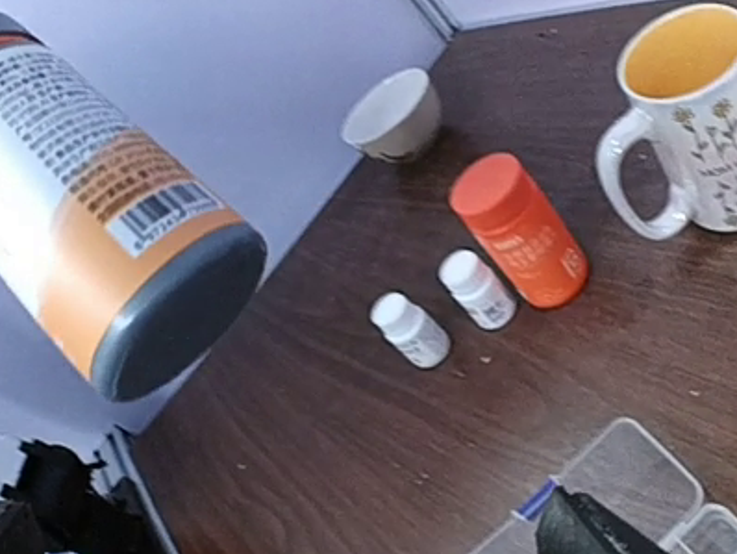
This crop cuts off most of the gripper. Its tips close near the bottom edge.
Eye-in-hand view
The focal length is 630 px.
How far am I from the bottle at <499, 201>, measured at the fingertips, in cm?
30.5 centimetres

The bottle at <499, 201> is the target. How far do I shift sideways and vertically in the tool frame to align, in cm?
right 12.9 centimetres / down 5.5 centimetres

